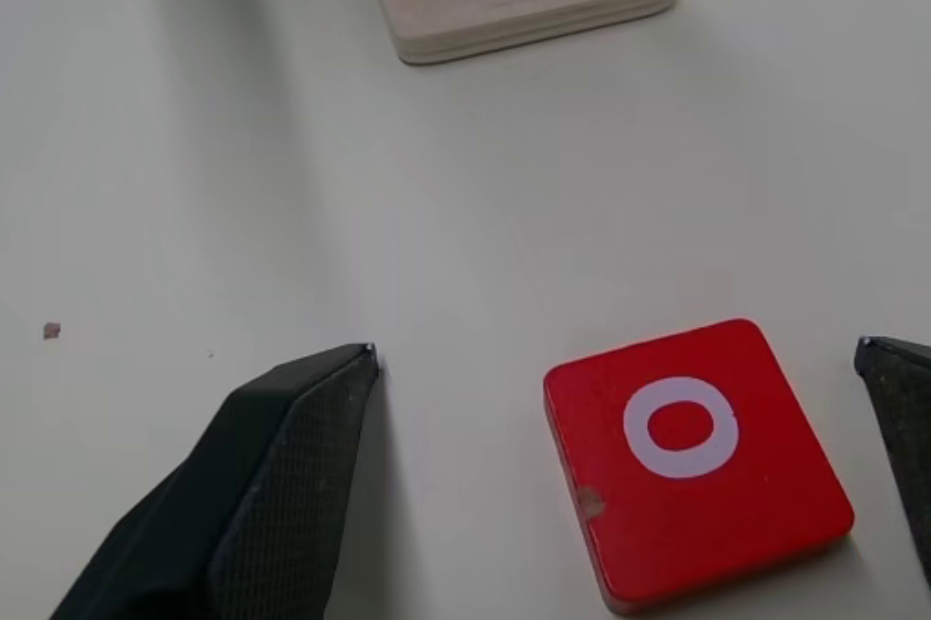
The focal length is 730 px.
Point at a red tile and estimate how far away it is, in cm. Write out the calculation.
Location: (701, 480)
Opposite edges: (658, 339), (735, 574)
Apparent span = √((735 − 658)² + (574 − 339)²) = 247 px
True span ≈ 3.1 cm
Depth = focal length × true span ÷ apparent span = 730 × 3.1 ÷ 247 = 9.2 cm
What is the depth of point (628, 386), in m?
0.10
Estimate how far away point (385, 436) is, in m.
0.10
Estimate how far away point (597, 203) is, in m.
0.13
